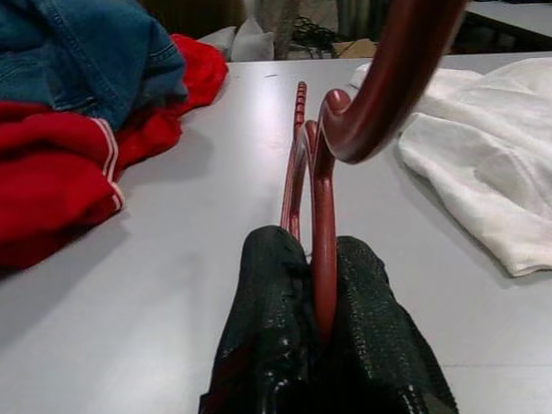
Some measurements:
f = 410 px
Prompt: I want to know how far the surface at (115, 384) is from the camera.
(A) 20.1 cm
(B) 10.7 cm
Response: A

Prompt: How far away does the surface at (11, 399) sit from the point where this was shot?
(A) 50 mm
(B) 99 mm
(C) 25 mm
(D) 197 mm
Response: D

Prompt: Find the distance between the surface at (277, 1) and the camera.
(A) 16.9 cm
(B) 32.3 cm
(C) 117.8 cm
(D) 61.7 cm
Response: C

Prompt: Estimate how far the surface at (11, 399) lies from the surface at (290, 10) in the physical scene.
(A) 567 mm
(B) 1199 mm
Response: B

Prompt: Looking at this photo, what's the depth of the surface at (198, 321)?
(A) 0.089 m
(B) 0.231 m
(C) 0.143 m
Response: B

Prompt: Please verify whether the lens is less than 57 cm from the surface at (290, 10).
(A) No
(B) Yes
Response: A

